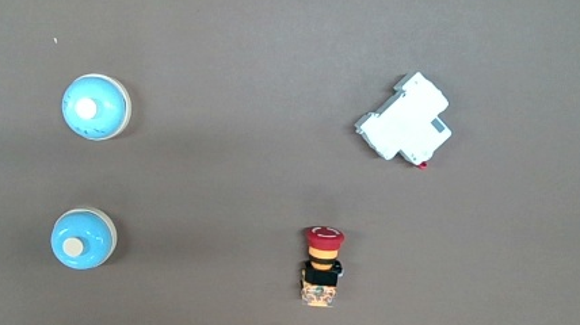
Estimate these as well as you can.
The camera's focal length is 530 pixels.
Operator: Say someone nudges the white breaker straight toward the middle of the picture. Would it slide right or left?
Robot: left
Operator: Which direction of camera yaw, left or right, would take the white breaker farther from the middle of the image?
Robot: left
